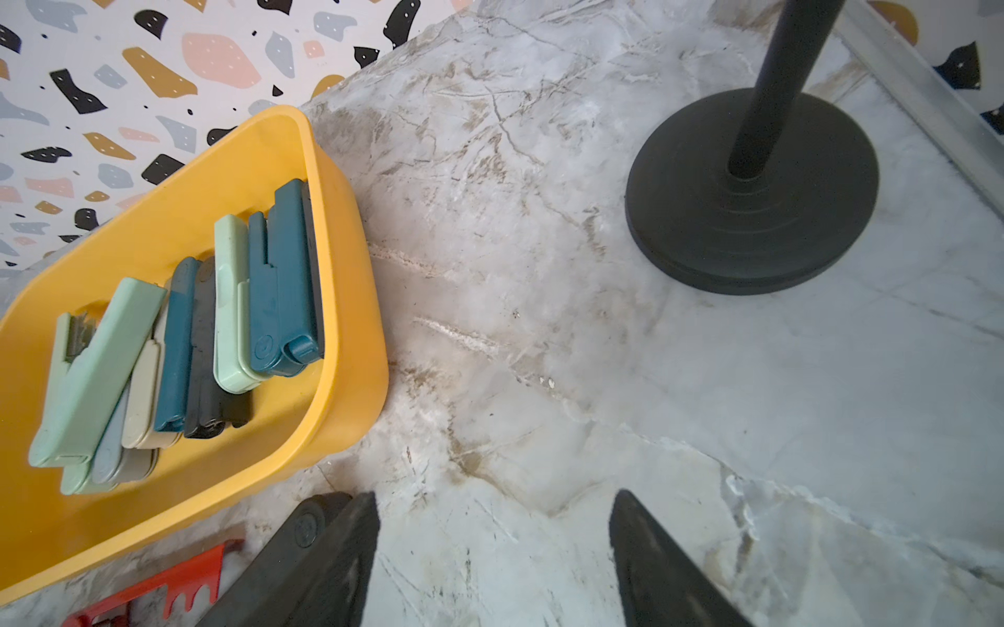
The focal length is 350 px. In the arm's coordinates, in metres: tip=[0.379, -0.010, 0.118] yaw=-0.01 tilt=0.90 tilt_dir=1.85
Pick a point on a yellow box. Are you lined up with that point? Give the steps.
Yellow box: at (315, 410)
Spot straight below the gripper: (563, 490)
Gap right in the picture ≈ -0.100 m
Gap up in the picture ≈ 0.032 m
Picture right, in the arm's axes = (cos(yaw), sin(yaw)) = (cos(-0.01), sin(-0.01)) = (1.000, -0.010)
Picture up, in the arm's axes = (-sin(yaw), cos(yaw)) = (0.010, 1.000)
Move = gap right · picture right + gap up · picture up = -0.100 · (1.000, -0.010) + 0.032 · (0.010, 1.000) = (-0.100, 0.033) m
Goal = tip + move = (0.379, -0.010) + (-0.100, 0.033) = (0.279, 0.023) m
Distance to move = √((-0.100)² + 0.033²) = 0.105 m
Lined up (within 0.02 m)? 0.105 ≥ 0.02, so no
